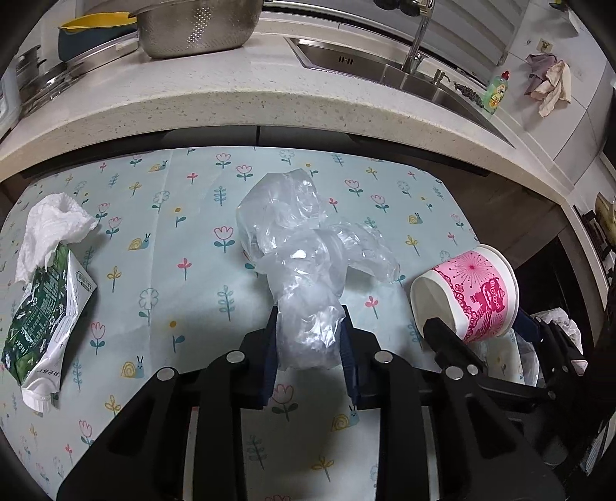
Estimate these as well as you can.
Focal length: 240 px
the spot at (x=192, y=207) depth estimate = 180 millimeters
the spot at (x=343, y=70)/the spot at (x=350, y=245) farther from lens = The spot at (x=343, y=70)
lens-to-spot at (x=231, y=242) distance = 170 millimeters
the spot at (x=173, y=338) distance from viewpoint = 124 millimeters
